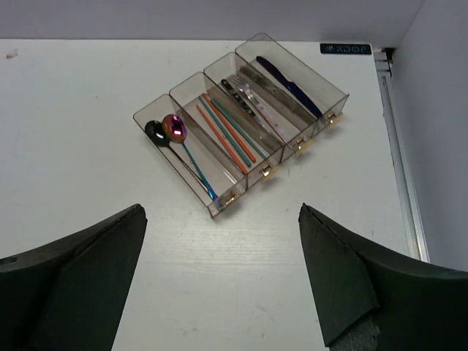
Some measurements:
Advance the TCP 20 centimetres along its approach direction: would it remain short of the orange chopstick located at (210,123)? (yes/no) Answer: Yes.
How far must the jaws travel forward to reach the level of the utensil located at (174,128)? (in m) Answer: Around 0.332 metres.
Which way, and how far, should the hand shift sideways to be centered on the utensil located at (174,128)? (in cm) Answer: 10.8 centimetres left.
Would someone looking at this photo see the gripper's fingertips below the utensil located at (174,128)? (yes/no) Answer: Yes.
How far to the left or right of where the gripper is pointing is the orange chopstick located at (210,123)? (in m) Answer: 0.043 metres left.
